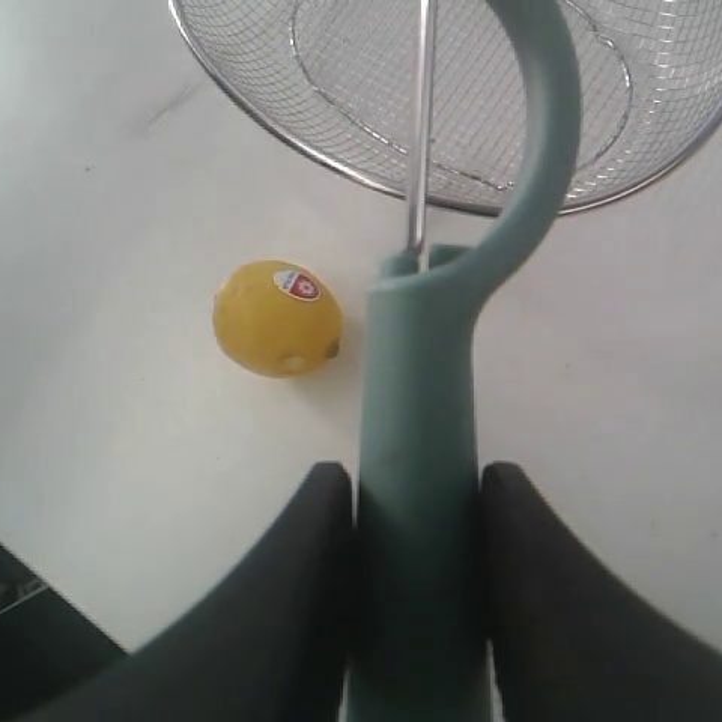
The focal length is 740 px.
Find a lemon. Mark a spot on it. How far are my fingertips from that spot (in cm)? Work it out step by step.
Where the fingertips would meet: at (403, 526), depth ≈ 12.0 cm
Lemon: at (277, 316), depth ≈ 33.6 cm
Forward = object depth - fingertip depth = 33.6 - 12.0 = 21.6 cm
Right of the fingertips ≈ -5.8 cm
Down from the fingertips ≈ -3.8 cm
Distance = sqrt(forward^2 + right^2 + down^2) = sqrt(21.6^2 + (-5.8)^2 + (-3.8)^2) = 22.7 cm
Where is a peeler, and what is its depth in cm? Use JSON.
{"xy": [423, 453], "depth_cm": 10.9}
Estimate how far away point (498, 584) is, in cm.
8.7
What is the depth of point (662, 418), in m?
0.350
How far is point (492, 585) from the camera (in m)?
0.082
